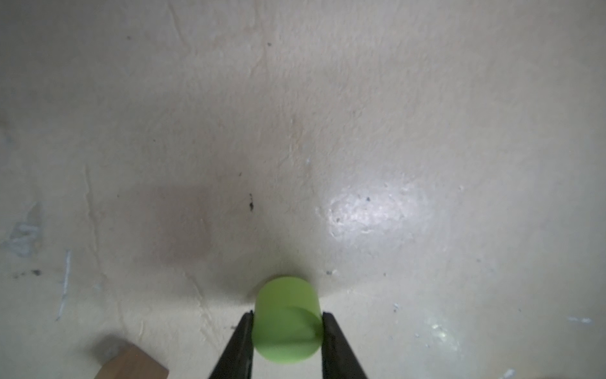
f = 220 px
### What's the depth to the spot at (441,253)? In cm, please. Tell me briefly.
Depth: 11.0 centimetres.

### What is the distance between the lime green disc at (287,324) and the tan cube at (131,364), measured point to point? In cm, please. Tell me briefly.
Around 8.6 centimetres, point to point.

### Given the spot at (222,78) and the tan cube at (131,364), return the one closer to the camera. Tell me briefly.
The spot at (222,78), I think.

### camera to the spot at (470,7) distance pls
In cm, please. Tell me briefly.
Around 7.7 centimetres.

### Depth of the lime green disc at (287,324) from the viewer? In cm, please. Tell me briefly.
Close to 8.7 centimetres.

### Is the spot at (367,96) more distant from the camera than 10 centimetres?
no

